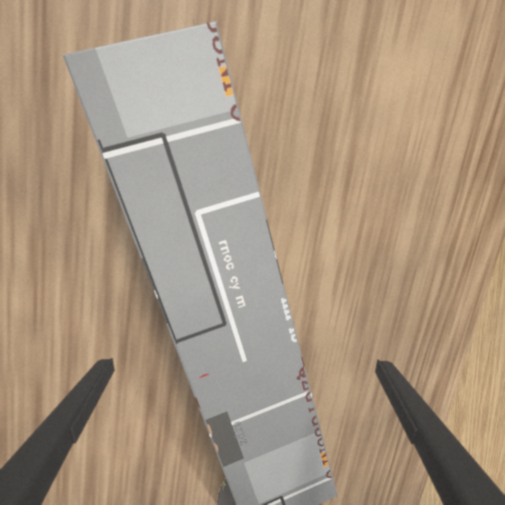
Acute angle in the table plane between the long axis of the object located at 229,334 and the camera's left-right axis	75°
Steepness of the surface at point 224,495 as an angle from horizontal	90°
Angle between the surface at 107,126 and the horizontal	0°
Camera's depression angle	71°
